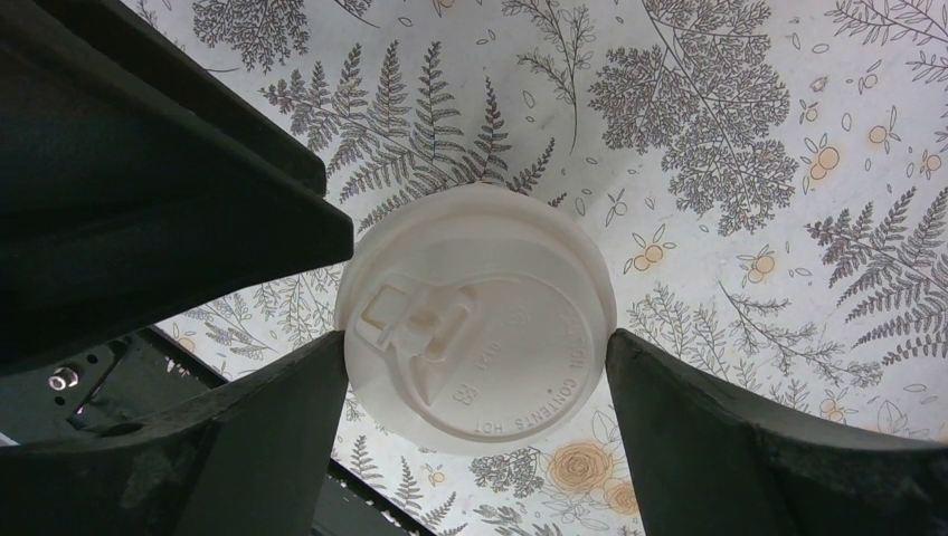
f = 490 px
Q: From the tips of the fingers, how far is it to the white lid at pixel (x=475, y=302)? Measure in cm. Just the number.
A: 1.5
